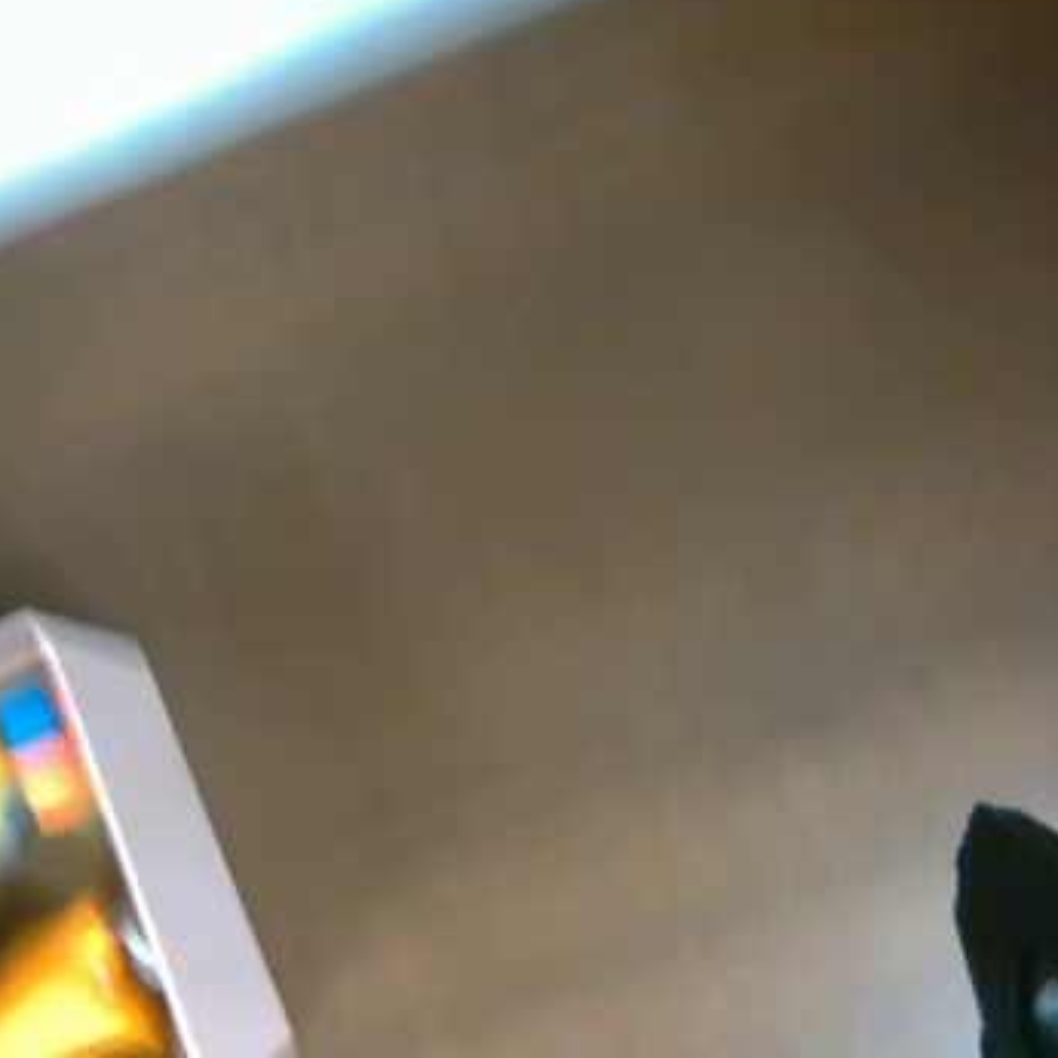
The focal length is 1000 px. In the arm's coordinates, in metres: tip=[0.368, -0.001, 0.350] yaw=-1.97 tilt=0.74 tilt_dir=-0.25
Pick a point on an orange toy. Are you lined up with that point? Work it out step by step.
Orange toy: at (53, 1001)
Where the gripper would land if it went straight down: (534, 828)
Error right in the image ~ -0.184 m
Error up in the image ~ -0.066 m
Image right, in the arm's axes = (cos(yaw), sin(yaw)) = (cos(-1.97), sin(-1.97)) = (-0.389, -0.921)
Image up, in the arm's axes = (-sin(yaw), cos(yaw)) = (0.921, -0.389)
Move = error right * image right + error up * image up = -0.184 * (-0.389, -0.921) + (-0.066) * (0.921, -0.389) = (0.011, 0.195) m
Target = tip + move = (0.368, -0.001) + (0.011, 0.195) = (0.379, 0.194) m
Length of the move = sqrt(0.011**2 + 0.195**2) = 0.195 m
Lined up (within 0.02 m)? 0.195 >= 0.02, so no
